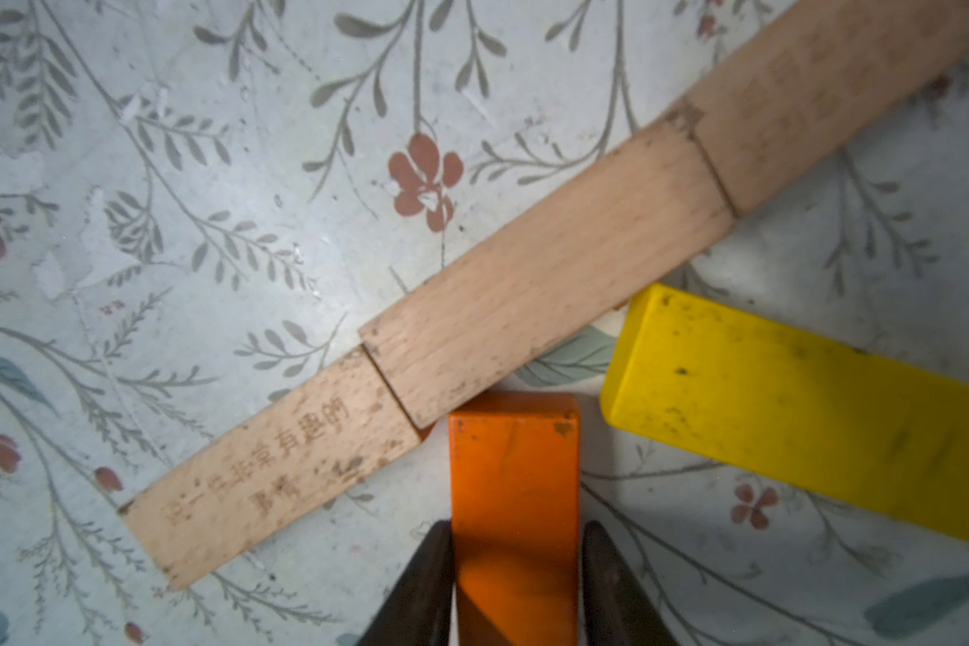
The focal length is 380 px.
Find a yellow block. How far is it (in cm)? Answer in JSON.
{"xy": [815, 418], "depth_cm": 7.7}
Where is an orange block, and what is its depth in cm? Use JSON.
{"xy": [516, 466], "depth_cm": 8.2}
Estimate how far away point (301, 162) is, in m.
0.089
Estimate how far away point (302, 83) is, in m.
0.086
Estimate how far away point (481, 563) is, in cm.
8.6
